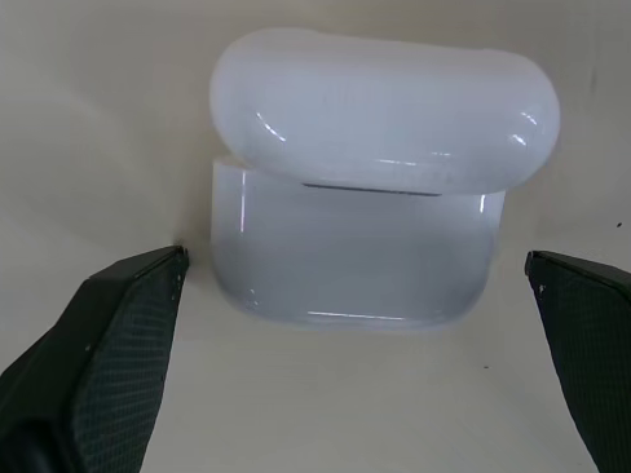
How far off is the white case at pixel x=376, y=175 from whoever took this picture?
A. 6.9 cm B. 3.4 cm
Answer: A
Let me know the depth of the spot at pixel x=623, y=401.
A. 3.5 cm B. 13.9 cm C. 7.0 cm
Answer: C
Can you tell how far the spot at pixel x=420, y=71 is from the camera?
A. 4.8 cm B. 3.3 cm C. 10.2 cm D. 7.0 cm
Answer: D
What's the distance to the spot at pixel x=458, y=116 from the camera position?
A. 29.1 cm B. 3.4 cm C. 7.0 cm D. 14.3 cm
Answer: C
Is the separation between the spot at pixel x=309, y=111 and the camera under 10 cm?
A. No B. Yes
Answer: B
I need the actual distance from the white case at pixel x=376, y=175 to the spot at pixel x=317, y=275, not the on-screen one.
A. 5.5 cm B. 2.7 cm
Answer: B
